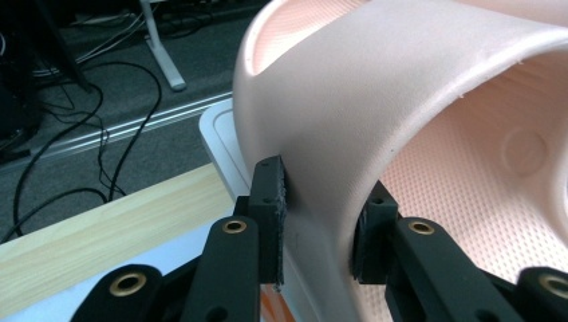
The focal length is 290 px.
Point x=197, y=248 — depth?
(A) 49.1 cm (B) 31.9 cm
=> (B) 31.9 cm
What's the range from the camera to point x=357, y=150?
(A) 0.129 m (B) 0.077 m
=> (B) 0.077 m
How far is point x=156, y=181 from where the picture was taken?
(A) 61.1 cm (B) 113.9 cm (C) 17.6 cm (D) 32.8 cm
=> (B) 113.9 cm
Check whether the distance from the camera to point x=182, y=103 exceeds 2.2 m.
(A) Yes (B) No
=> (B) No
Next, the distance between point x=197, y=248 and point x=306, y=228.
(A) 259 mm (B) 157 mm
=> (A) 259 mm
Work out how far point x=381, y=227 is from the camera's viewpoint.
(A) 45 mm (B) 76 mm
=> (B) 76 mm
